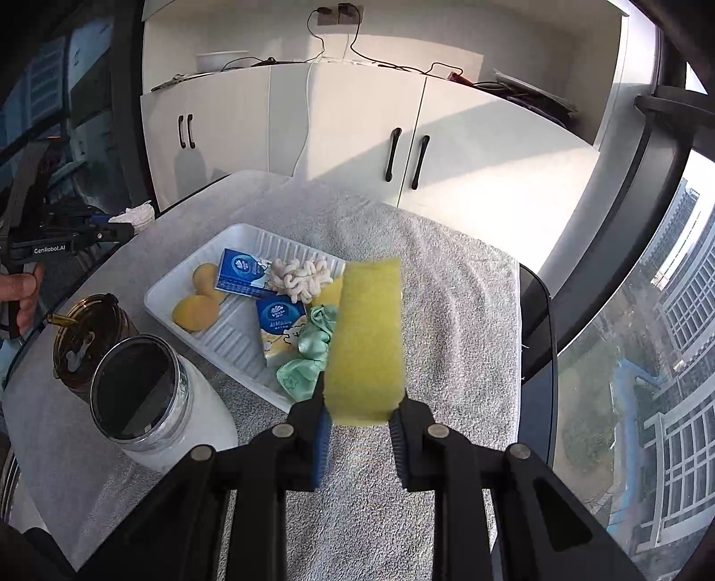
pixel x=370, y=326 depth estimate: 4 inches
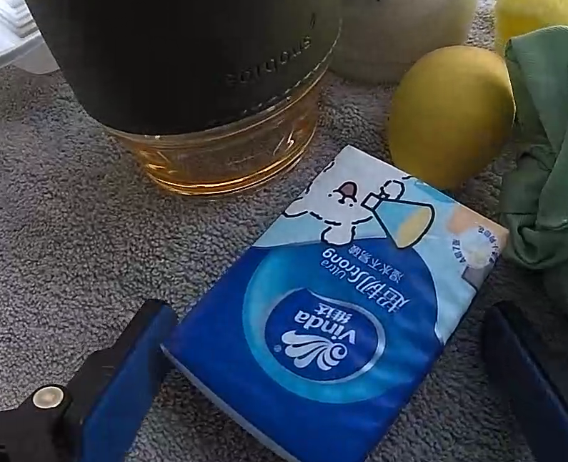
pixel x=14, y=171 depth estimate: 6 inches
